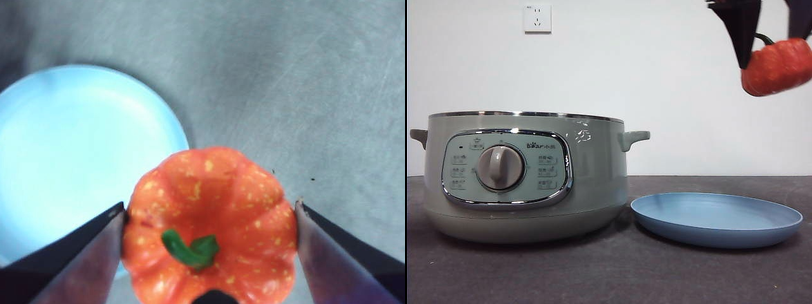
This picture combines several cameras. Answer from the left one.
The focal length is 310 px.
lens-to-pumpkin near column 208, row 224 distance (cm) ... 12.1
range to point column 135, row 300 (cm) ... 32.2
range to point column 209, row 152 (cm) ... 13.1
distance camera to point column 119, row 30 (cm) ... 33.0
point column 8, row 300 distance to camera (cm) ... 7.3
